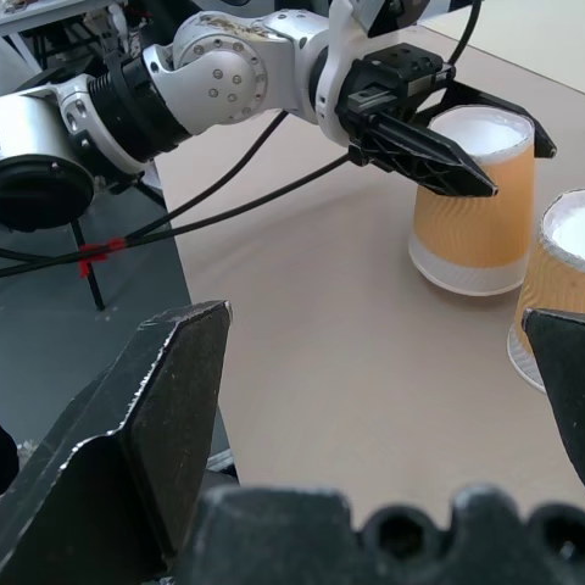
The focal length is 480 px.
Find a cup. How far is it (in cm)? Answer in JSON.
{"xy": [468, 244], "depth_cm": 26.1}
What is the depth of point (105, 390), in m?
0.06
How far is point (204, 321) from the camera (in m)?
0.08
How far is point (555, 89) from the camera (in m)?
0.47
